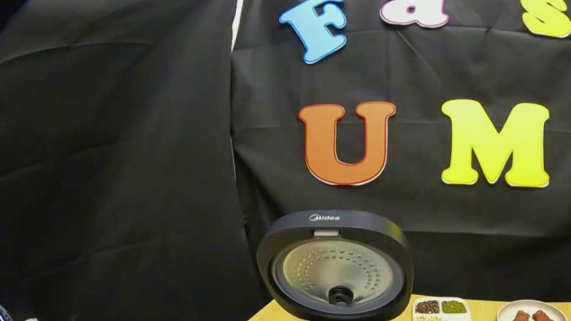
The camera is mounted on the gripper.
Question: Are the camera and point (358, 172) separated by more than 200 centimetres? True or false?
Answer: false

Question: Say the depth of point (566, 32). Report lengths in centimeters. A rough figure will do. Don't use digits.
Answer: fifty-one centimetres

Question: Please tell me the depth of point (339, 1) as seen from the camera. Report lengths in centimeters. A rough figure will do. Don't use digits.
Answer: ninety-three centimetres

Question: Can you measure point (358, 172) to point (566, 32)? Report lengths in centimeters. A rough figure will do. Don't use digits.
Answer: ninety-three centimetres

